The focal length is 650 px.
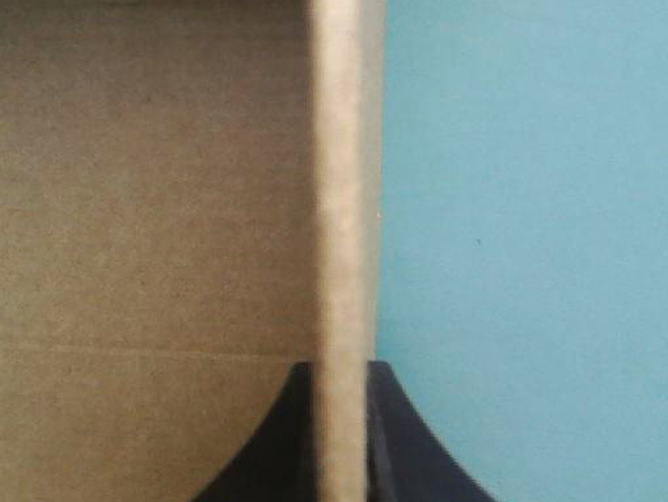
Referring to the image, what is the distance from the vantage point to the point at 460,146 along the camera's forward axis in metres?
0.403

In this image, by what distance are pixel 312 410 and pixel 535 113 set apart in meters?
0.348

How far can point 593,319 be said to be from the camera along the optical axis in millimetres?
368

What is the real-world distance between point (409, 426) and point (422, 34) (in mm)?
374

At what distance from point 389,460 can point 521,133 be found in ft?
1.140

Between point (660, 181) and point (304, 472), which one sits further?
point (660, 181)

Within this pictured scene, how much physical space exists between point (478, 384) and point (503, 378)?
1.4 cm

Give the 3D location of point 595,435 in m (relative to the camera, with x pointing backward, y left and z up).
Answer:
(-0.353, -0.140, -0.099)

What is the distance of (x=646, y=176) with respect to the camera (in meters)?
0.386

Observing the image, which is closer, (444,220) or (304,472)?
(304,472)

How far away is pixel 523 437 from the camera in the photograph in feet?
1.167

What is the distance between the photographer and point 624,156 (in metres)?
0.390

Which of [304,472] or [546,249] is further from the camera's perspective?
[546,249]

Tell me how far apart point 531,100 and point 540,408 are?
0.612 ft

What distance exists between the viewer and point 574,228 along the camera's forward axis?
0.382 metres

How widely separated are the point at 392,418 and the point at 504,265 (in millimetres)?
299

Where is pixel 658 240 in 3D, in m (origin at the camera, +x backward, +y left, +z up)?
(-0.376, -0.187, 0.006)

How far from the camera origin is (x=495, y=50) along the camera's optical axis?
0.416 m

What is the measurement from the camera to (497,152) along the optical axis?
39.9cm

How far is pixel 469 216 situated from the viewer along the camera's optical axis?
1.281ft

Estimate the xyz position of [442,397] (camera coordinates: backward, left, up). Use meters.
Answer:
(-0.365, -0.060, -0.082)
